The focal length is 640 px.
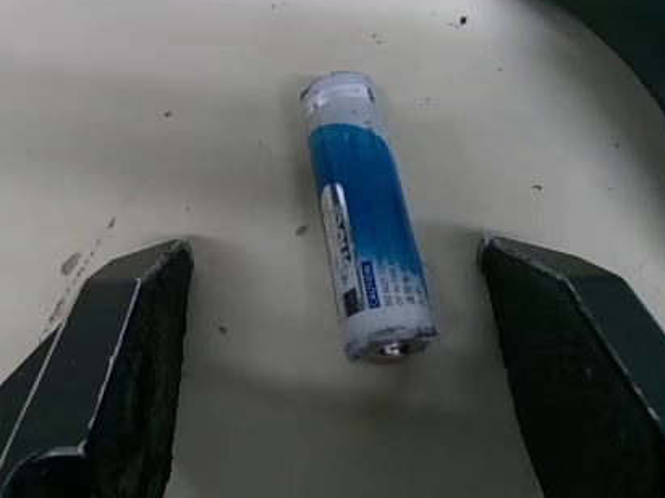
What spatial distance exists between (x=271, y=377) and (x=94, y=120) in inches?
2.29

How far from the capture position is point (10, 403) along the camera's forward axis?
0.061 metres

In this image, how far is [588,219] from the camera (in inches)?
4.27

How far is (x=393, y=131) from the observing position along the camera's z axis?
0.116 metres

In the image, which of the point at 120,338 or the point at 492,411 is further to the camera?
the point at 492,411

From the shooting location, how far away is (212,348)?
0.316 feet

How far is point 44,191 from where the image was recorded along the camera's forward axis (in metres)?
0.106

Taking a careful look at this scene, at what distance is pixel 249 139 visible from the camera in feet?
0.371

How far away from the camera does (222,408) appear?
92 mm

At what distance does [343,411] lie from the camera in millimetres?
94

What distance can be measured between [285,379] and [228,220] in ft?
0.093

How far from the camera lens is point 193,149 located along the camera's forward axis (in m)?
0.112

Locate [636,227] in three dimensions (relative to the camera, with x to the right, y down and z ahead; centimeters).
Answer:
(4.9, -0.4, 10.8)

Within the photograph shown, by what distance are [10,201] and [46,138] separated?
0.014 m

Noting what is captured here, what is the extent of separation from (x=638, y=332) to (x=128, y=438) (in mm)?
56

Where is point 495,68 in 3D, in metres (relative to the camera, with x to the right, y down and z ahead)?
(0.031, -0.035, 0.123)

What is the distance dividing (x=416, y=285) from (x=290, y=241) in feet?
0.077

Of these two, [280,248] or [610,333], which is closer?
[610,333]

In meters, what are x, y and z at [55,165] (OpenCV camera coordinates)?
(-0.050, -0.015, 0.108)

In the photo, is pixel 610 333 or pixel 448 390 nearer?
pixel 610 333

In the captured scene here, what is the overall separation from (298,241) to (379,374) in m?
0.025
